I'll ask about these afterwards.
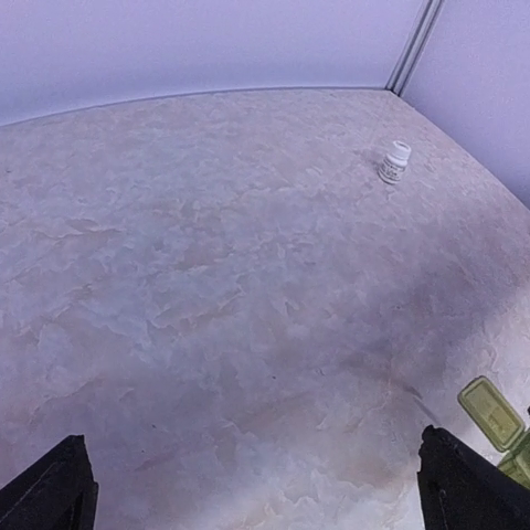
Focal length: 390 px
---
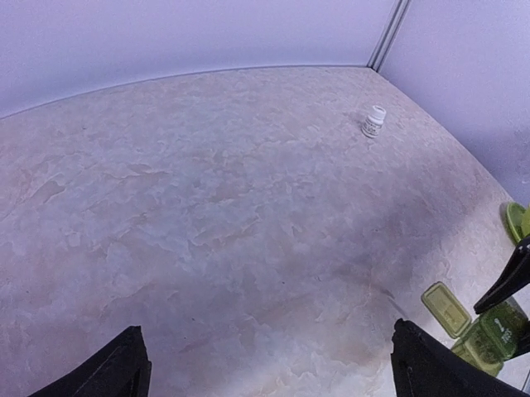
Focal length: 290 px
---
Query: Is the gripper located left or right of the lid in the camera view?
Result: Left
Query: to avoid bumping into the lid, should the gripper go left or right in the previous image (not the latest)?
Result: Left
